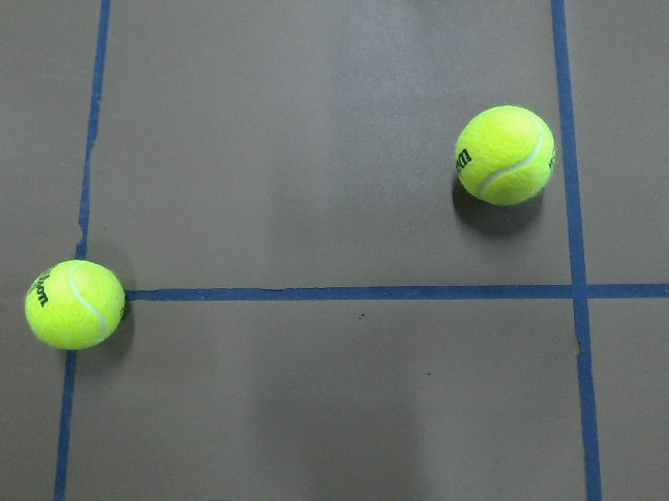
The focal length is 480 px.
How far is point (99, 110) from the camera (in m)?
0.439
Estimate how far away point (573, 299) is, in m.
0.353
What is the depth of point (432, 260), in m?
0.372
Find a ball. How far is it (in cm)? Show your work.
Location: (75, 302)
Edges: (75, 260), (75, 349)
Span in pixels = 349 - 260 = 89 px
Actual span ≈ 6.6 cm
Distance = focal length × actual span / span in pixels = 480 × 6.6 / 89 = 35.6 cm
